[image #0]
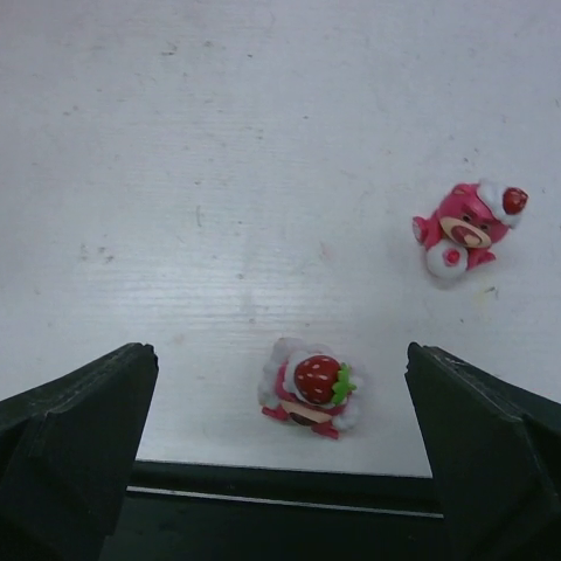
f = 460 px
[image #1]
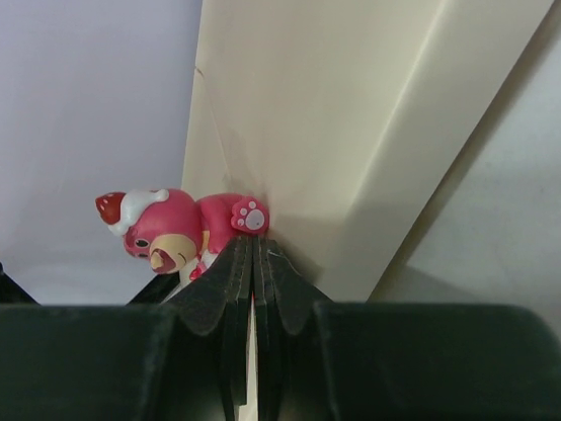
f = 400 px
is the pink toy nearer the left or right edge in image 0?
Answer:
Right.
